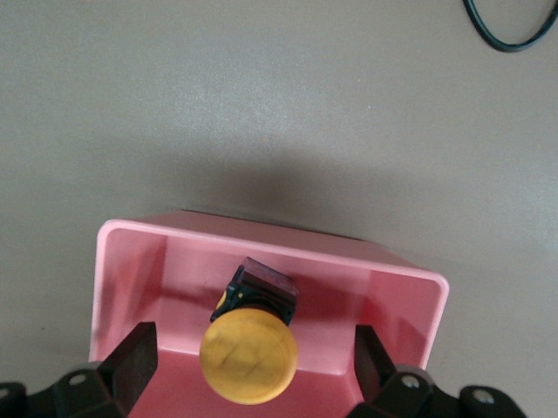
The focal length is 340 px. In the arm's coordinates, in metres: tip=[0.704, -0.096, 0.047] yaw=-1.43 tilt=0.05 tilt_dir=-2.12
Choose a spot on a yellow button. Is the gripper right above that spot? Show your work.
Yellow button: at (248, 353)
Spot straight below the gripper: (259, 333)
Error right in the image: about -0.004 m
Error up in the image: about 0.010 m, ignoring height (the point only appears below the landing spot because of the viewpoint)
Image right, in the arm's axes = (cos(yaw), sin(yaw)) = (cos(-1.43), sin(-1.43)) = (0.140, -0.990)
Image up, in the arm's axes = (-sin(yaw), cos(yaw)) = (0.990, 0.140)
Move = error right * image right + error up * image up = -0.004 * (0.140, -0.990) + 0.010 * (0.990, 0.140) = (0.009, 0.005) m
Goal = tip + move = (0.704, -0.096) + (0.009, 0.005) = (0.713, -0.091) m
Length of the move = sqrt(0.009^2 + 0.005^2) = 0.010 m
Lined up (within 0.02 m)? 0.010 < 0.02, so yes
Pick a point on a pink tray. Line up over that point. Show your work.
Pink tray: at (271, 240)
Spot straight below the gripper: (259, 333)
Error right in the image: about 0.007 m
Error up in the image: about 0.048 m
Image right, in the arm's axes = (cos(yaw), sin(yaw)) = (cos(-1.43), sin(-1.43)) = (0.140, -0.990)
Image up, in the arm's axes = (-sin(yaw), cos(yaw)) = (0.990, 0.140)
Move = error right * image right + error up * image up = 0.007 * (0.140, -0.990) + 0.048 * (0.990, 0.140) = (0.049, 0.000) m
Goal = tip + move = (0.704, -0.096) + (0.049, 0.000) = (0.753, -0.096) m
Length of the move = sqrt(0.049^2 + 0.000^2) = 0.049 m
Lined up before moving (within 0.02 m)? 0.049 >= 0.02, so no
